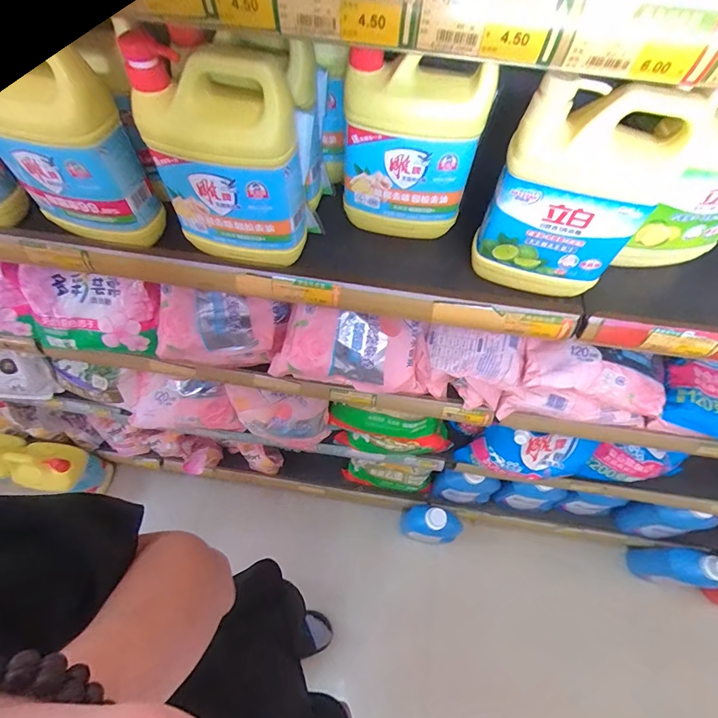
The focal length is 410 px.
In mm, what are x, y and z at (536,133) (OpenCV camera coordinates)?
(158, -201, 363)

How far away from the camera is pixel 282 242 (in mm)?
471

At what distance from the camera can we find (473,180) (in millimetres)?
504

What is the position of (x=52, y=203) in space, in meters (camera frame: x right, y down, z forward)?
(-0.349, -0.177, 0.464)

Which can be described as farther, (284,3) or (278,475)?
(278,475)

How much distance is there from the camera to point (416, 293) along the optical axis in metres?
0.50

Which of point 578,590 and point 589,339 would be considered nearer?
point 589,339

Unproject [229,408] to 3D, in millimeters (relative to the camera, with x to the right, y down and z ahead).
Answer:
(-336, 128, 1062)

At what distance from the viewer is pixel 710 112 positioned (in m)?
0.37

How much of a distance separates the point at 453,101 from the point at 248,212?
0.23 meters

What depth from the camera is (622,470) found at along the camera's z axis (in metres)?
0.99

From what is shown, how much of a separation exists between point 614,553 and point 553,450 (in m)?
0.68

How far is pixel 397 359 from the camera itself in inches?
26.78

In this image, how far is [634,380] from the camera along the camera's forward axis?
0.67 meters

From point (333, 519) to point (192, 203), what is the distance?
3.976 ft

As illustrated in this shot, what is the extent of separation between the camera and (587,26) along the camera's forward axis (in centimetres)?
24.9

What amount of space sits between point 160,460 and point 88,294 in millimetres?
855

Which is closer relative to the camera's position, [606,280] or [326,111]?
[326,111]

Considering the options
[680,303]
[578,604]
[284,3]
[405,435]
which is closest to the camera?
[284,3]

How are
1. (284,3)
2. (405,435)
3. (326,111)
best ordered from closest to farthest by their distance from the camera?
(284,3), (326,111), (405,435)

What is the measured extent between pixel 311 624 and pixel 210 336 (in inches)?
39.32

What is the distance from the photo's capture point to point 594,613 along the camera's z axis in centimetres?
132.8

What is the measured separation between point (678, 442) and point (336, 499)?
38.84 inches
